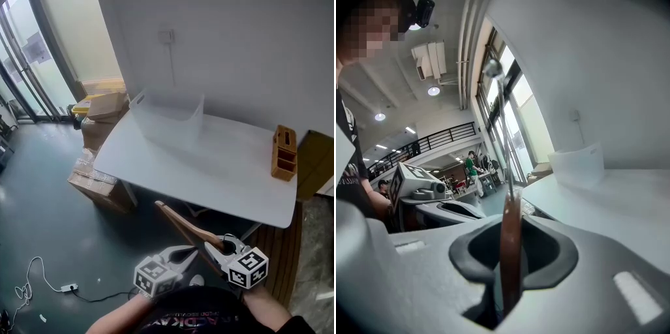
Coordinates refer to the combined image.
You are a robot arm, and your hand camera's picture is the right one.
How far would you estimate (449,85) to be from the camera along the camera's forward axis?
4.066 m

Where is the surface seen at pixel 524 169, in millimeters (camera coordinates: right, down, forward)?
(635, 68, 2814)

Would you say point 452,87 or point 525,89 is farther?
point 452,87

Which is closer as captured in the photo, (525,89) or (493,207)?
(525,89)

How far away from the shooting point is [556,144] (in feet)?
3.550

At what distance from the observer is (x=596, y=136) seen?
617 mm

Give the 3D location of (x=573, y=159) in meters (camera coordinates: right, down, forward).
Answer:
(0.421, -0.045, 0.497)

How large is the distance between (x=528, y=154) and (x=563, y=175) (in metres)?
1.649

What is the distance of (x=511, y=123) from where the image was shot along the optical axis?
8.227 ft

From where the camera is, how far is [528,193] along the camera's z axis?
0.788 meters

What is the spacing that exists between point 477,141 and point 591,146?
5.422 m

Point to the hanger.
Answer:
[509,241]

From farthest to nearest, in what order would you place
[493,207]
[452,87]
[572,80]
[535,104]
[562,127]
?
[452,87] → [493,207] → [535,104] → [562,127] → [572,80]

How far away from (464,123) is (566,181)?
5.843 m

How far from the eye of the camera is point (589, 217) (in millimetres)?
286

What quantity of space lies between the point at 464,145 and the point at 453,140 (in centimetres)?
73.5

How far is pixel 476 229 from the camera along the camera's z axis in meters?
0.072

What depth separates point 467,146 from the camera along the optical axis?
523.0 cm
